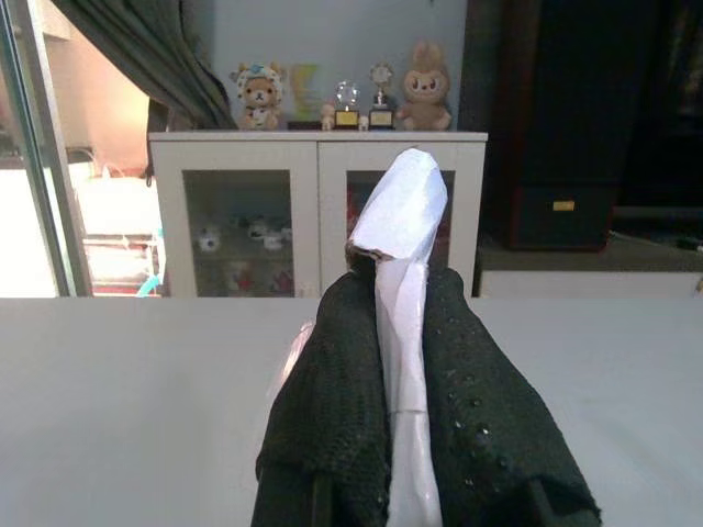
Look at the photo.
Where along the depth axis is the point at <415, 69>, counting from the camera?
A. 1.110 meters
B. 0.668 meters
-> A
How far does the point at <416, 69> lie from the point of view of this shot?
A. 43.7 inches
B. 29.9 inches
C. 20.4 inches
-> A
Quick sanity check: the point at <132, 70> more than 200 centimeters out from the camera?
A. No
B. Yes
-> A
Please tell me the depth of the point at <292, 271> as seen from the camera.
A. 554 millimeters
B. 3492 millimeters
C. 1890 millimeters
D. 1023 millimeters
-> D
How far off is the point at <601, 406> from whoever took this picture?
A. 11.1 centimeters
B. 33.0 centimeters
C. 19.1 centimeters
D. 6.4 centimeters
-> B
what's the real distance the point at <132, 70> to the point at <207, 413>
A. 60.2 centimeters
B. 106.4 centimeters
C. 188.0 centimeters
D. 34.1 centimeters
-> B
